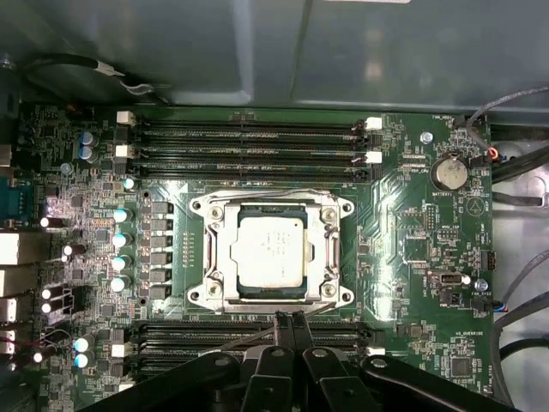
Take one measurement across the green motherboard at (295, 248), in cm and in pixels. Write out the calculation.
Real span ≈ 26.9 cm
Opposite edges: (74, 257), (491, 241)
Span in pixels = sqrt((491 - 74)^2 + (257 - 241)^2) = 417 px
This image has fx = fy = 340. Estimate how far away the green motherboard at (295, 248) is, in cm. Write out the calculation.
Distance from the camera = focal length * real span / span in pixels = 340 * 26.9 / 417 = 21.9 cm
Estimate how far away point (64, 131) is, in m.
0.216
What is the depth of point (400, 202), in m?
0.220
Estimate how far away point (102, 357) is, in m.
0.210
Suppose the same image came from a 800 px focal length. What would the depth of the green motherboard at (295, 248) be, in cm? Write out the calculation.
Distance from the camera = focal length * real span / span in pixels = 800 * 26.9 / 417 = 51.6 cm
